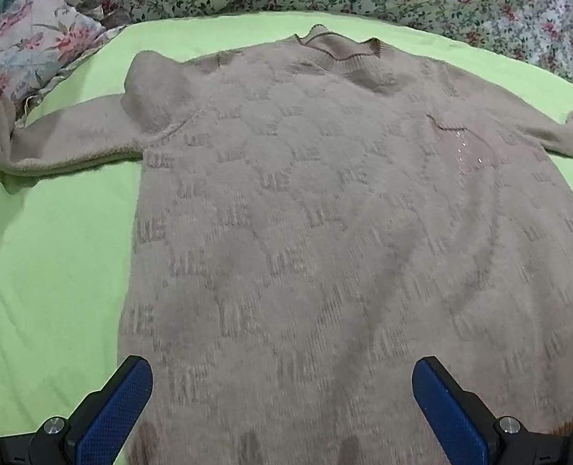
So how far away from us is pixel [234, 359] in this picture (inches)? 6.8 in
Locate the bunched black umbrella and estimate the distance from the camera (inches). The camera can't see the bunched black umbrella from here.
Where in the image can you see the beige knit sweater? [339, 252]
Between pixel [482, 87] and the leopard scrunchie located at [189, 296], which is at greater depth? There isn't a leopard scrunchie in this view.
